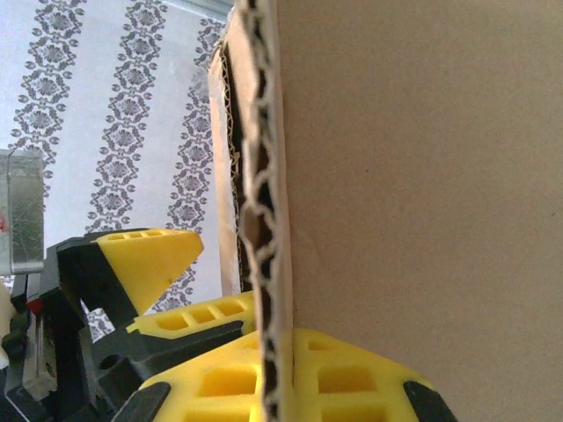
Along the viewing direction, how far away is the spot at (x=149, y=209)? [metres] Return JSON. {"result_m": 0.656}
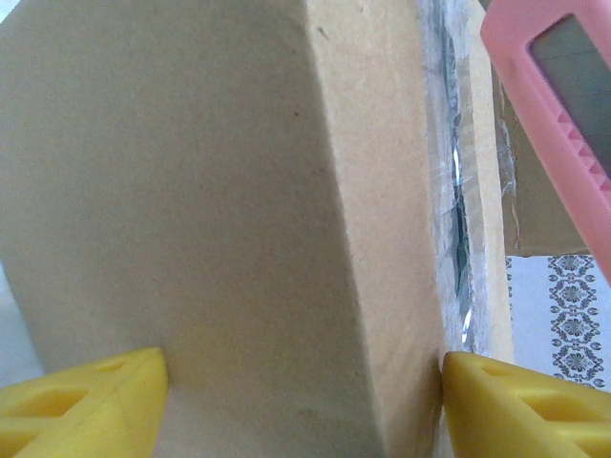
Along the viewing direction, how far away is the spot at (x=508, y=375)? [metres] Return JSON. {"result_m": 0.077}
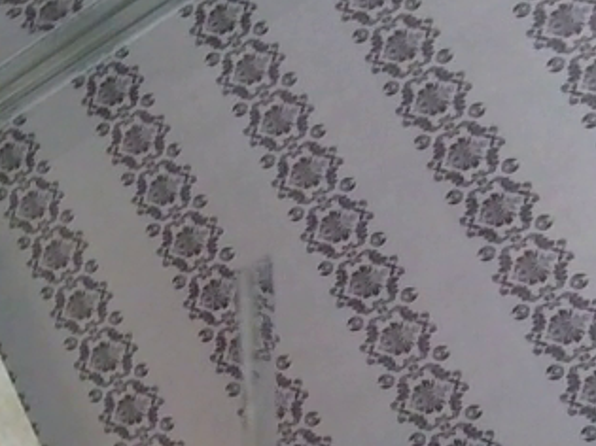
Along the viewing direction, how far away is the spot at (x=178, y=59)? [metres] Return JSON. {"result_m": 0.765}
